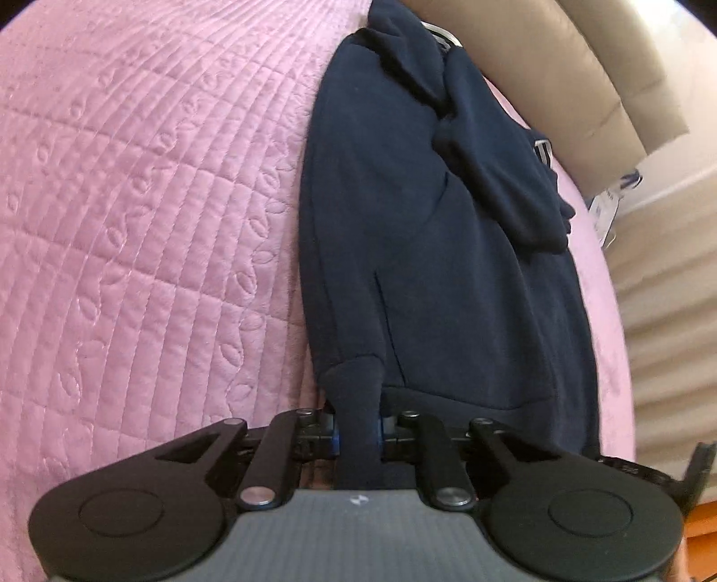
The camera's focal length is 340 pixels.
**Question:** Where in the image can you see a pink quilted bedspread?
**Answer:** (134, 201)

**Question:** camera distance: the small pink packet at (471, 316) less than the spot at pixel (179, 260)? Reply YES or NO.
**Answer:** Not in frame

**Question:** Locate the beige padded headboard with one point.
**Answer:** (559, 67)

